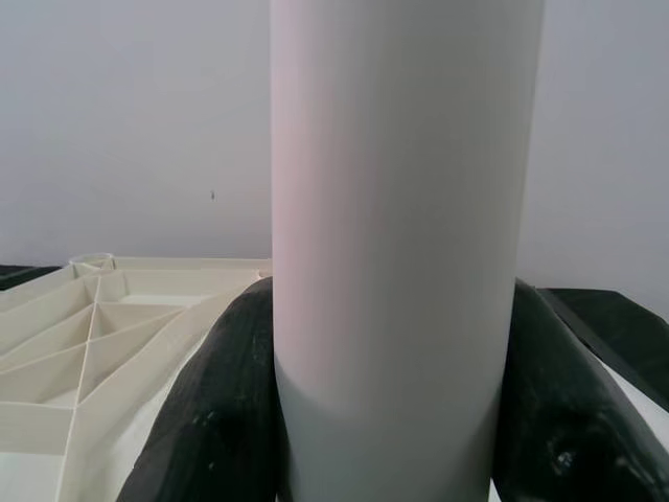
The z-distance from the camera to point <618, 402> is 6 cm.
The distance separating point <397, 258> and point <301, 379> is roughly 2 cm.
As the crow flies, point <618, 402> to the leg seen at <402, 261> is 4 cm.
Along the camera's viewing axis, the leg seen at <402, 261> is 6 cm out.
